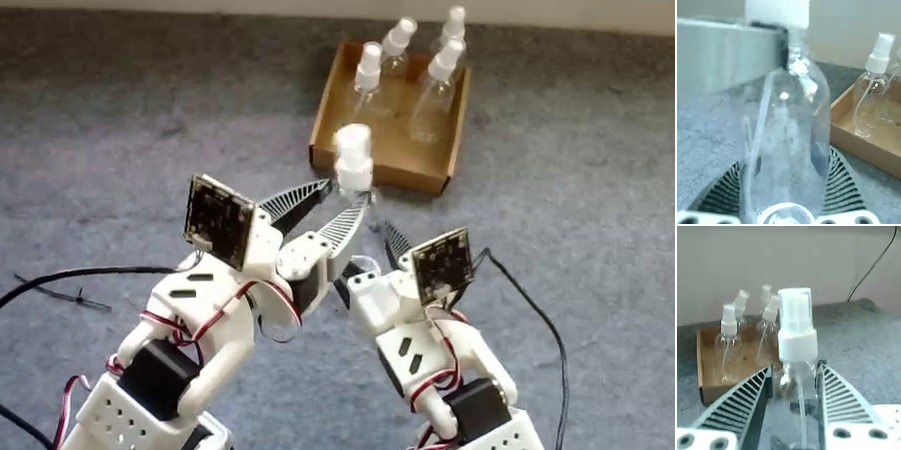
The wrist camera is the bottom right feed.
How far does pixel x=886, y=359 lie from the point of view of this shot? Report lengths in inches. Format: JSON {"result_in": 18.9}
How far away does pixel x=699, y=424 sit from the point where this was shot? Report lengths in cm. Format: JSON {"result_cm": 8.2}
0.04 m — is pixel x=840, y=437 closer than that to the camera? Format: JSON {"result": false}
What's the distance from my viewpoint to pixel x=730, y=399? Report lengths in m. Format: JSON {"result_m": 0.096}
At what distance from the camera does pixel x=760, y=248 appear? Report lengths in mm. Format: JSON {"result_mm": 503}
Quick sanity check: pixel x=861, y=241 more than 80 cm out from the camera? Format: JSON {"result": false}
